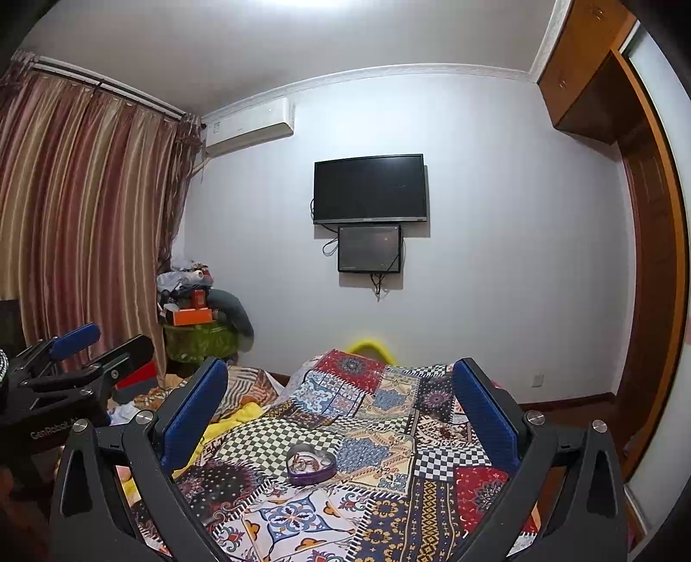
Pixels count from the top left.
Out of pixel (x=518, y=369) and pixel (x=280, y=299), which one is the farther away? pixel (x=280, y=299)
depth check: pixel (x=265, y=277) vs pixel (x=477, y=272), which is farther pixel (x=265, y=277)
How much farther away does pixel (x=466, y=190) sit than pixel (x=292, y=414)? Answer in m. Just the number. 0.78
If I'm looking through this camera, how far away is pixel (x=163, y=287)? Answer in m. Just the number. 1.77
